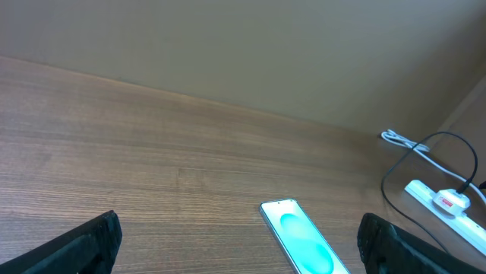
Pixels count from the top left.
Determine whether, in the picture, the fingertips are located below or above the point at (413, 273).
above
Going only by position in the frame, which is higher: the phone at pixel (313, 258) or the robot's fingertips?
the robot's fingertips
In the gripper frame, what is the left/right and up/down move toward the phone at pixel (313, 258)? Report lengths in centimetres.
right: 8.9; down: 20.0
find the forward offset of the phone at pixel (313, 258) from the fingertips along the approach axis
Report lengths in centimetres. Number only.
14.0
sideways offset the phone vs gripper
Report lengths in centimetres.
right: 8.9
